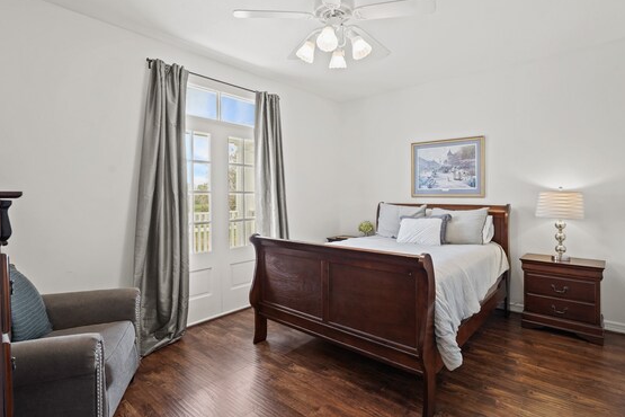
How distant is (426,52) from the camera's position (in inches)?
130

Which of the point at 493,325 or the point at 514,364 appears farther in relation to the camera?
the point at 493,325

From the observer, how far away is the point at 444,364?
2096mm

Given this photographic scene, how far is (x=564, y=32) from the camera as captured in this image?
2.85m

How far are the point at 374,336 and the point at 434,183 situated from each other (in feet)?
8.36

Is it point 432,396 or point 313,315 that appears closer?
point 432,396

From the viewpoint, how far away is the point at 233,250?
3.78m

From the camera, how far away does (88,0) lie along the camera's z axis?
98.6 inches

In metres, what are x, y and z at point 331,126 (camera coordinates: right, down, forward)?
(0.30, -1.23, 5.04)

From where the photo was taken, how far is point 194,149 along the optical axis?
11.2ft

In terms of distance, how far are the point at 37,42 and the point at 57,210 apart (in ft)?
3.99

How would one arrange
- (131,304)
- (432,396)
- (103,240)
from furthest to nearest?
1. (103,240)
2. (131,304)
3. (432,396)

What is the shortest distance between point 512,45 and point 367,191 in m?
2.44

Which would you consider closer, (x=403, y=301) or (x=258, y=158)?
(x=403, y=301)

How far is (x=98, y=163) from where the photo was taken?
9.10ft

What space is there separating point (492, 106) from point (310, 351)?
328 centimetres

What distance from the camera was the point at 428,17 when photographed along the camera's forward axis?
2.62 meters

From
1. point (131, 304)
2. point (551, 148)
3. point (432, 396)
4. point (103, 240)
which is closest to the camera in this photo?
point (432, 396)

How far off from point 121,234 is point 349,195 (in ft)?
10.2

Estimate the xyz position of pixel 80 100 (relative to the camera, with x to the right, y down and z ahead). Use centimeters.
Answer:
(-180, -84, 267)

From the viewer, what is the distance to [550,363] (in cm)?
251

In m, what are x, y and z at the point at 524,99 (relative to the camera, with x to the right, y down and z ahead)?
(2.30, -1.18, 3.53)

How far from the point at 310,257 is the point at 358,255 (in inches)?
19.2
